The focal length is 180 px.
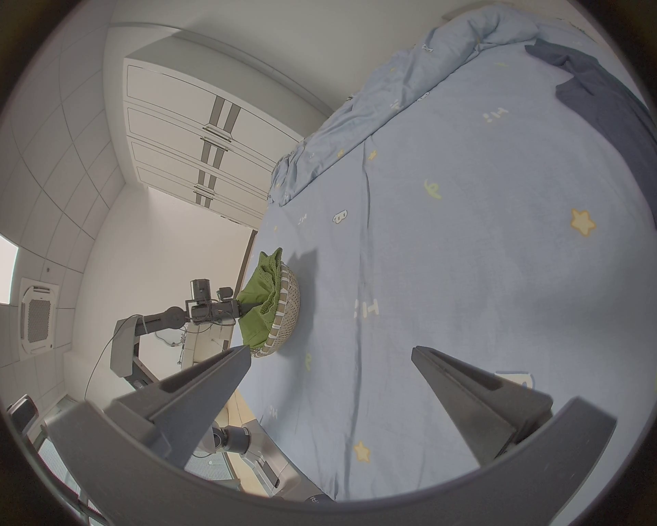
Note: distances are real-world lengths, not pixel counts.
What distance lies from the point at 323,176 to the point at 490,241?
582 mm

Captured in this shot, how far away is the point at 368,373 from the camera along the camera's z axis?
24.7cm

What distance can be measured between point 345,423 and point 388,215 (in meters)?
0.380

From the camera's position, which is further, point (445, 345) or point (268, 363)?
point (268, 363)

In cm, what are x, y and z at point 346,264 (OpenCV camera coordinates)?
(3.9, 0.1, 36.9)

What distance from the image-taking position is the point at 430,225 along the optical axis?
0.248 m

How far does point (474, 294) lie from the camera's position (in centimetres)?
17.4

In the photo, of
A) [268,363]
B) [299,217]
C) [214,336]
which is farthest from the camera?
[214,336]

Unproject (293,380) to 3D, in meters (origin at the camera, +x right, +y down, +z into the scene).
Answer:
(-0.083, 0.282, 0.377)

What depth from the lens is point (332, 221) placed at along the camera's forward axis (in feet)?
1.536

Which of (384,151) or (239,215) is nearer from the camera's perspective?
(384,151)

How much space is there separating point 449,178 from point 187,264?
3.349m

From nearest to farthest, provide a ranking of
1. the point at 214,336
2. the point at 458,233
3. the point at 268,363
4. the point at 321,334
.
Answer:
the point at 458,233 < the point at 321,334 < the point at 268,363 < the point at 214,336

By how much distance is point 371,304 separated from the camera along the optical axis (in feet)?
0.951

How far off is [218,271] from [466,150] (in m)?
3.334

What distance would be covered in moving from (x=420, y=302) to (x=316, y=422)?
308mm

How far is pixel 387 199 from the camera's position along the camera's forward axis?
33.8 centimetres

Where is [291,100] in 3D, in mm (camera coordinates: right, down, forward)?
(-269, -1213, 1021)

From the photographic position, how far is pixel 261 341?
0.442m

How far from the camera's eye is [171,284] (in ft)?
7.510

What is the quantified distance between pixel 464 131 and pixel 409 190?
0.164m

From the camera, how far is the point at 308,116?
1094mm

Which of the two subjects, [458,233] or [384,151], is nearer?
[458,233]
